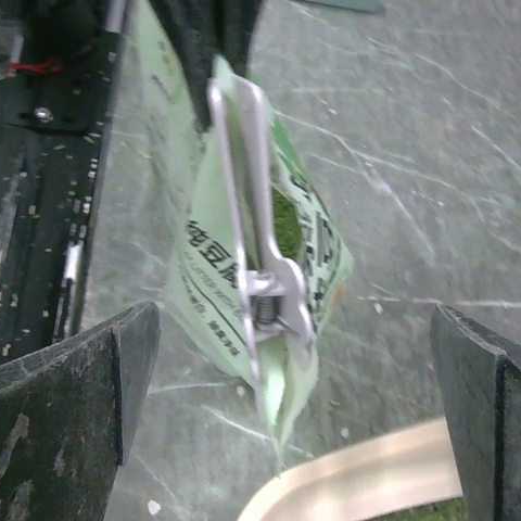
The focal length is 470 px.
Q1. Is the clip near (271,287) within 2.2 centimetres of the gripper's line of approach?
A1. Yes.

